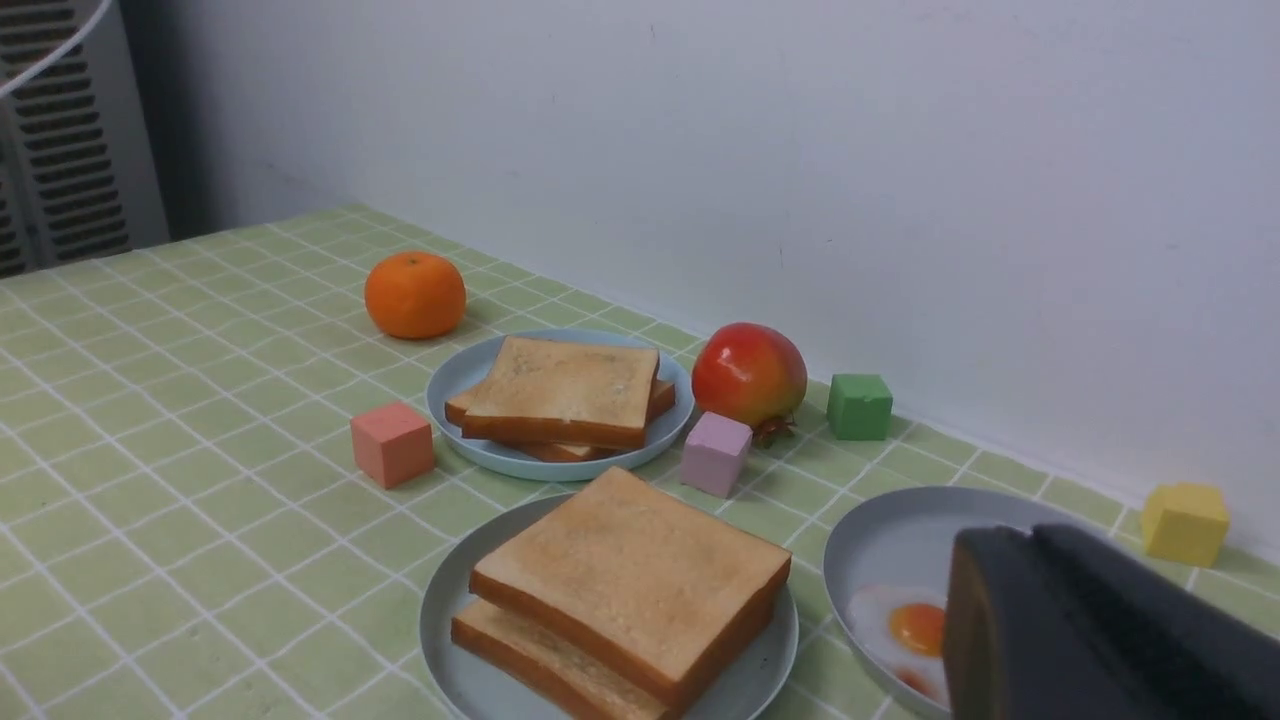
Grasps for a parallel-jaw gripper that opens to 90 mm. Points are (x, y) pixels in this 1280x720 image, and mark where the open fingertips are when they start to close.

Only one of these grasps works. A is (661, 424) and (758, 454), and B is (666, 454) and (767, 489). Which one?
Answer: B

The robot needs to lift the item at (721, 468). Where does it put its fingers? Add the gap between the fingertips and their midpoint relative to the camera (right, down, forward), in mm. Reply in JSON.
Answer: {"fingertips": [[676, 456], [758, 483]], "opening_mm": 57, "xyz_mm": [37, 60, 578]}

